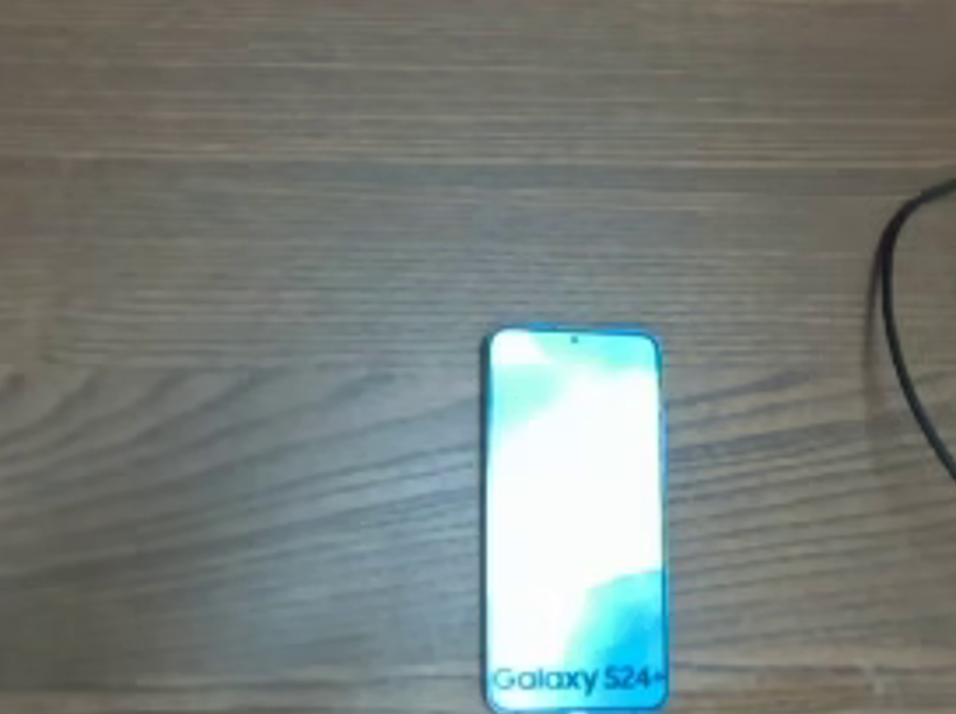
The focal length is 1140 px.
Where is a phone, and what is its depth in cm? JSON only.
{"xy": [579, 421], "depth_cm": 47.6}
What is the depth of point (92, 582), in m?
0.44
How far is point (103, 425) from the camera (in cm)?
45.1
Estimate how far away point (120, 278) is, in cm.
46.2
